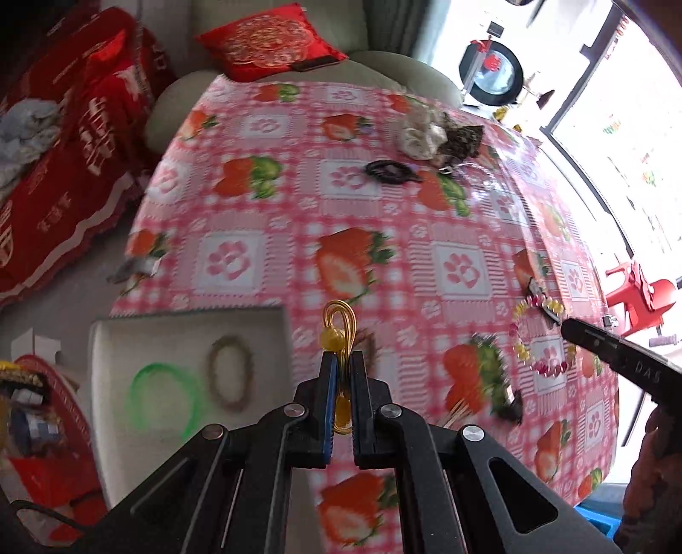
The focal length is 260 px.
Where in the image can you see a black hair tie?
(390, 173)

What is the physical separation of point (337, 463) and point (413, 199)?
1.005 ft

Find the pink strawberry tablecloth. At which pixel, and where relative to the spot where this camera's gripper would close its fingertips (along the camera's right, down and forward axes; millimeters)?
(383, 213), offset (46, -125, 163)

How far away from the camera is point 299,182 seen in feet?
0.973

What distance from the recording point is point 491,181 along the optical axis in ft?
1.175

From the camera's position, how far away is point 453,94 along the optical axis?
629 mm

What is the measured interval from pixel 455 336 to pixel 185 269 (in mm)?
290

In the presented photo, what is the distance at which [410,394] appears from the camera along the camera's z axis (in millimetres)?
224

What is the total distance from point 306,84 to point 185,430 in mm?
583

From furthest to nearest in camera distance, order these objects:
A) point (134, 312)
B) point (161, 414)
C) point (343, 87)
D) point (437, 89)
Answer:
point (437, 89), point (343, 87), point (134, 312), point (161, 414)

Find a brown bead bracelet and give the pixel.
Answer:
(229, 372)

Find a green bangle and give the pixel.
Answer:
[163, 396]

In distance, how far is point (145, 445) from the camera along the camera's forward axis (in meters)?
0.163

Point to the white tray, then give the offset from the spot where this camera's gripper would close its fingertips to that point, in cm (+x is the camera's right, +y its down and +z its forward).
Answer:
[188,330], offset (-14.3, 0.2, 8.0)

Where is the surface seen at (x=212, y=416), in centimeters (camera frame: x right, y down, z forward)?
(-11.2, 10.7, 18.6)

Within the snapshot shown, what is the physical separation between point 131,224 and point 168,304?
0.953 metres

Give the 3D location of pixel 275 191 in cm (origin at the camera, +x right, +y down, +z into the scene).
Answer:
(-8.0, -11.7, 28.7)

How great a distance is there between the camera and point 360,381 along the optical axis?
92mm

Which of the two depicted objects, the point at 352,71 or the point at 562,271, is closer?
the point at 562,271

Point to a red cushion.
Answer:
(268, 41)

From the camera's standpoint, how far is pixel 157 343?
0.663ft

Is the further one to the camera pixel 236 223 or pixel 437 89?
pixel 437 89

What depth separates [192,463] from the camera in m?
0.049
